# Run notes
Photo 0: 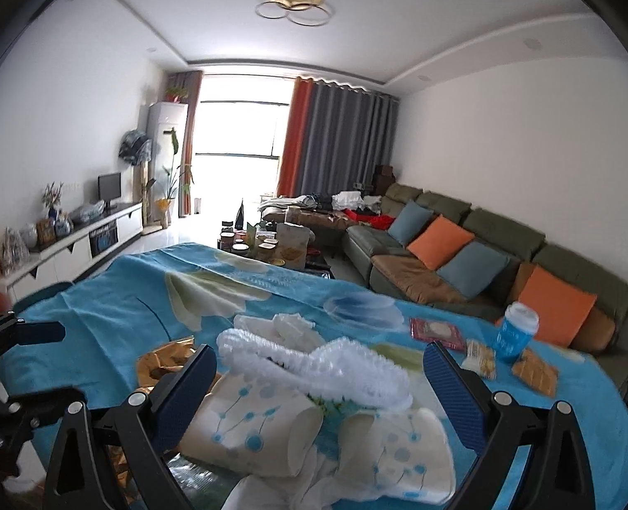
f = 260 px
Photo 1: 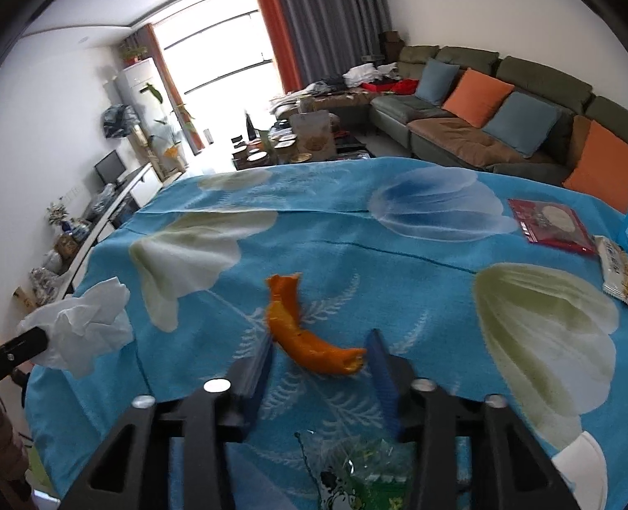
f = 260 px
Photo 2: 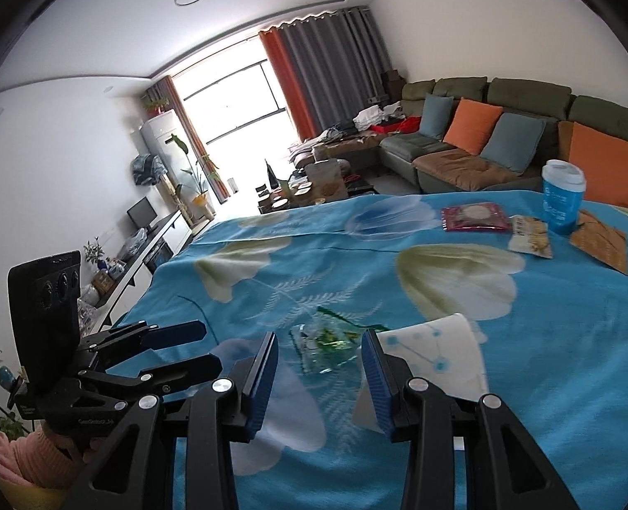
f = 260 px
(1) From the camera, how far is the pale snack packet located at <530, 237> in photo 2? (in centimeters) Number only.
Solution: 15.9
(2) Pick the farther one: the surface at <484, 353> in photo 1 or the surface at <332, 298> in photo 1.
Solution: surface at <332, 298> in photo 1
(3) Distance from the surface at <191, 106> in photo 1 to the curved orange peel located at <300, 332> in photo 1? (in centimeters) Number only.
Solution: 334.6
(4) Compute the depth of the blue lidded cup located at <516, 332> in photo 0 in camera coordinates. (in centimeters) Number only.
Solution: 20.9
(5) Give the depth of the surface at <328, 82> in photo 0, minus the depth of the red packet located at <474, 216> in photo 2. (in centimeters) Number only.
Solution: 235.0
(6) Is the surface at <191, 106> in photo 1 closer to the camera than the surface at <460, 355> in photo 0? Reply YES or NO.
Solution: NO
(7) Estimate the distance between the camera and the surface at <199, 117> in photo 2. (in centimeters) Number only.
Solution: 284.0
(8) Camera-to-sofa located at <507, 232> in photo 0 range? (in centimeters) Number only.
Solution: 106.6
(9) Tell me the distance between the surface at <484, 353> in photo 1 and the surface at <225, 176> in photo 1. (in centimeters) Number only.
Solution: 27.6
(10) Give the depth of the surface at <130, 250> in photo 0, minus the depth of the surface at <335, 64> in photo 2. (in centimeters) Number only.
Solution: -46.1
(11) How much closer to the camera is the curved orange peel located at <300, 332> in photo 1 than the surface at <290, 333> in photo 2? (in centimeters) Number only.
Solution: 7.9
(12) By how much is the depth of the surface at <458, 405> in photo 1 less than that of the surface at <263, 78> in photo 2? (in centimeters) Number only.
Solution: 262.3
